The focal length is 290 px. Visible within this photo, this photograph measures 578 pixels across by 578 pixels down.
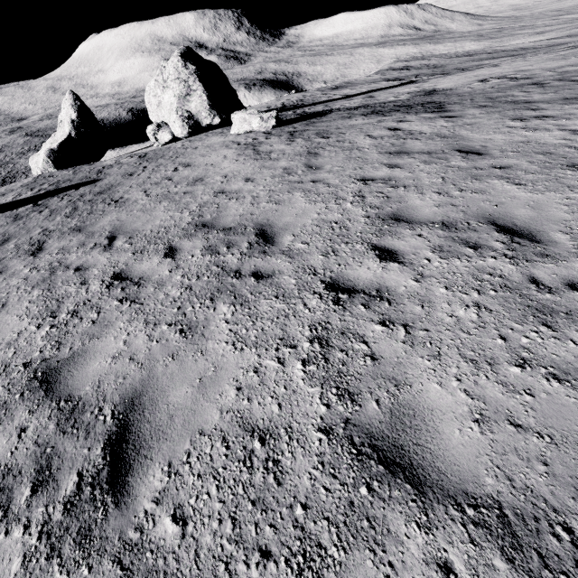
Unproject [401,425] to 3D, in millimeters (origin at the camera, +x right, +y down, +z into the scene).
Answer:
(987, 1201, 2537)

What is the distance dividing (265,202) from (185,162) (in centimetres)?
795

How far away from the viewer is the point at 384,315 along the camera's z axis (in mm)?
3545

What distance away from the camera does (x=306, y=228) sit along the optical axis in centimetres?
566

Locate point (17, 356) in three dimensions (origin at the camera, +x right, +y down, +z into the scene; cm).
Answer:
(-388, 96, 413)

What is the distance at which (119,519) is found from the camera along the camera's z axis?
2.36 metres

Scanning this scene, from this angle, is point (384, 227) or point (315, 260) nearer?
point (315, 260)

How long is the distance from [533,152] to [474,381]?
6826 millimetres

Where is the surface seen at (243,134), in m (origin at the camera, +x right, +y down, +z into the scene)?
(-2.69, -9.14, 17.06)

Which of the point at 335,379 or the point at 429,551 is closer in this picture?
the point at 429,551

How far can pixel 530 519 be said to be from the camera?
6.37 ft

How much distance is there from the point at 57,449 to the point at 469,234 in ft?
19.6

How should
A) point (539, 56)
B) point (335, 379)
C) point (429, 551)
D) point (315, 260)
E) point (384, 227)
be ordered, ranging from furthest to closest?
1. point (539, 56)
2. point (384, 227)
3. point (315, 260)
4. point (335, 379)
5. point (429, 551)

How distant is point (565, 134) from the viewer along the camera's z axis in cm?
714

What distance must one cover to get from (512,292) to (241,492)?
12.0ft

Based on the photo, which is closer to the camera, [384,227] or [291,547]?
[291,547]

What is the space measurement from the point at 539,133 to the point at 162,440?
1061 cm

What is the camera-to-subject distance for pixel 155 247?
616 cm

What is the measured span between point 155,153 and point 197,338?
16383mm

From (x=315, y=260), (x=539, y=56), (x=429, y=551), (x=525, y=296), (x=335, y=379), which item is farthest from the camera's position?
(x=539, y=56)

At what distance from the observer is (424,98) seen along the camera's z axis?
14828mm

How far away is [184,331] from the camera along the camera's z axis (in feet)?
12.9

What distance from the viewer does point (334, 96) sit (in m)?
37.4
